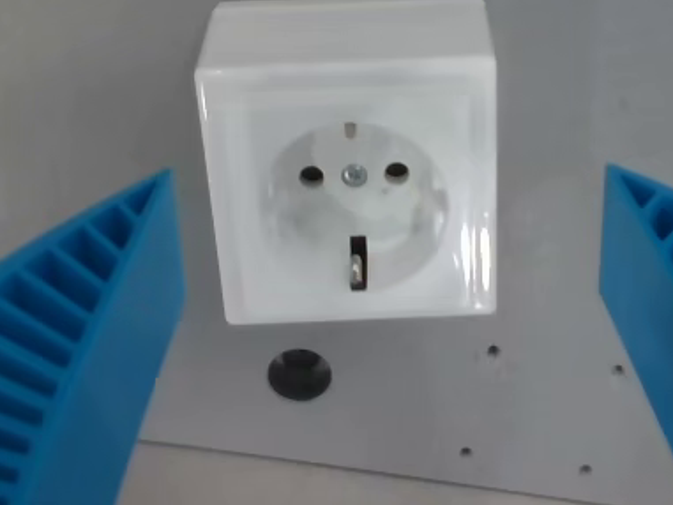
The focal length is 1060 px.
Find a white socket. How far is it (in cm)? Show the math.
Pixel: (348, 108)
Edge pixels: (207, 164), (495, 152)
Size in pixels = sqrt((495 - 207)^2 + (164 - 152)^2) = 288 px
Real size: about 6.0 cm
Distance = focal length * real size / size in pixels = 1060 * 6.0 / 288 = 22.1 cm
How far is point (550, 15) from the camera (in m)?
0.256
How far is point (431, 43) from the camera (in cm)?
22.1
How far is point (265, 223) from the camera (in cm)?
23.0
